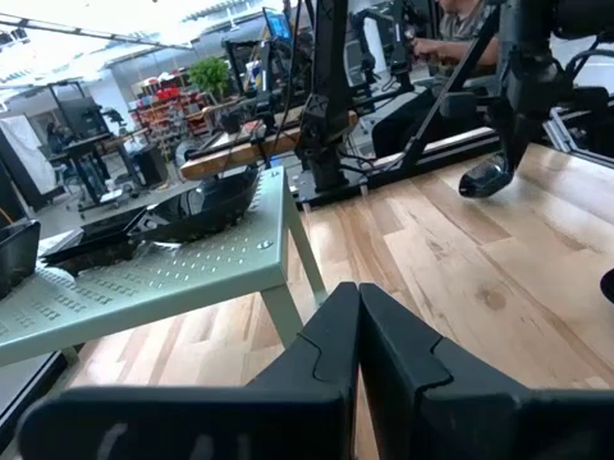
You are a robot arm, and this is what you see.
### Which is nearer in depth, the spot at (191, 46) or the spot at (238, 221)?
The spot at (238, 221).

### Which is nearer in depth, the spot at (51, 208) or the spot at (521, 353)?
The spot at (521, 353).

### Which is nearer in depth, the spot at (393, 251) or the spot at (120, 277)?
The spot at (120, 277).

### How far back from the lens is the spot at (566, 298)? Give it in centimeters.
About 36.0cm.

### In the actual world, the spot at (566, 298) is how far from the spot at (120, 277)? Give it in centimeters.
About 37.0cm.

